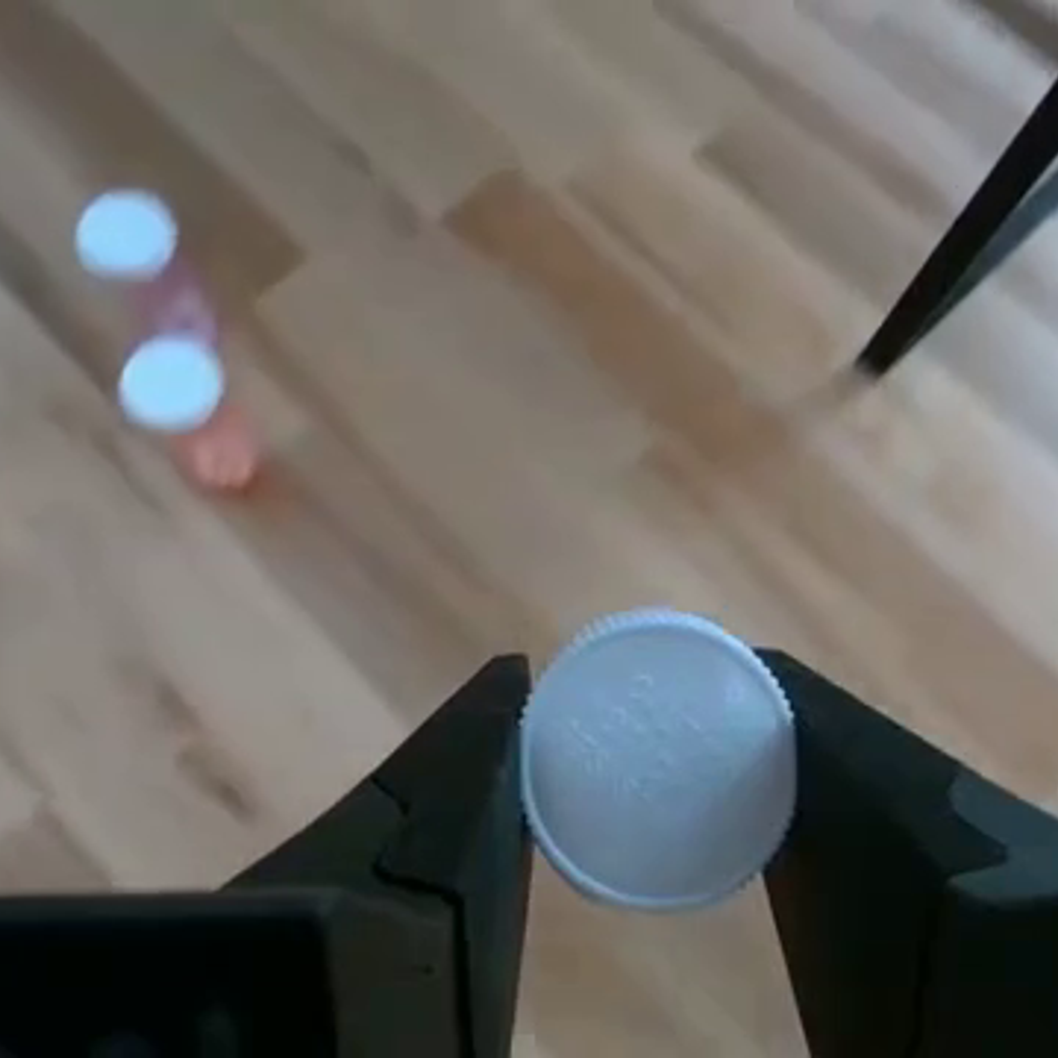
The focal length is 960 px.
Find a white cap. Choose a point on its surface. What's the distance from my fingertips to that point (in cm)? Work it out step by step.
Where the fingertips would meet: at (647, 690), depth ≈ 10.9 cm
White cap: at (659, 756), depth ≈ 8.5 cm
Ahead = object depth - fingertip depth = 8.5 - 10.9 = -2.4 cm
Right of the fingertips ≈ -0.1 cm
Down from the fingertips ≈ 0.2 cm
Distance = sqrt(ahead^2 + right^2 + down^2) = sqrt((-2.4)^2 + (-0.1)^2 + 0.2^2) = 2.4 cm
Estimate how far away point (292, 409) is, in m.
0.328
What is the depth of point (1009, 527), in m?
0.329
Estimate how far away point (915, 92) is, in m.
0.388
